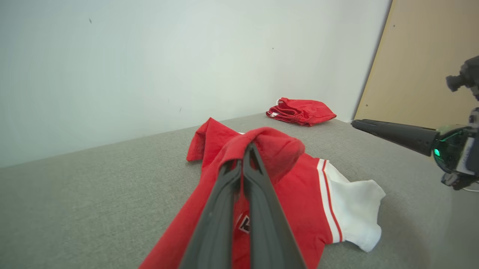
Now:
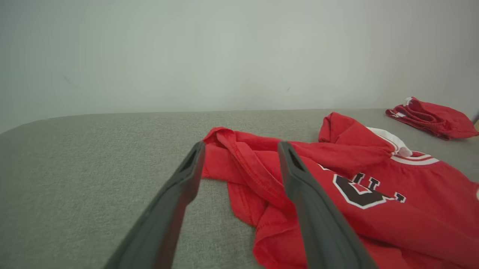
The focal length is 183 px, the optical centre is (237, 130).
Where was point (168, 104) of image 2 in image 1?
[46, 151]
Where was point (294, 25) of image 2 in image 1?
[169, 53]
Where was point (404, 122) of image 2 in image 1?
[278, 119]
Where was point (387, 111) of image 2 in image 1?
[266, 113]
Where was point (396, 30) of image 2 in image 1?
[264, 46]
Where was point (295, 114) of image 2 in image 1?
[178, 133]
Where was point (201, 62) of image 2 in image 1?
[75, 101]
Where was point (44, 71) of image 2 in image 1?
out of view
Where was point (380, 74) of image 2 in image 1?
[264, 83]
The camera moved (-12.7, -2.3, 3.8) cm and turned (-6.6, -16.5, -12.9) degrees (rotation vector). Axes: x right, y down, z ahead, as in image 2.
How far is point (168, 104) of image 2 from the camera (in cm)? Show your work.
Same point in image 1: (46, 151)
Lens distortion: too large to triangulate
Estimated depth ≈ 47.3 cm
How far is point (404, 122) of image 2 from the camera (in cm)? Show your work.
Same point in image 1: (278, 119)
Lens distortion: too large to triangulate
Estimated depth ≈ 39.9 cm
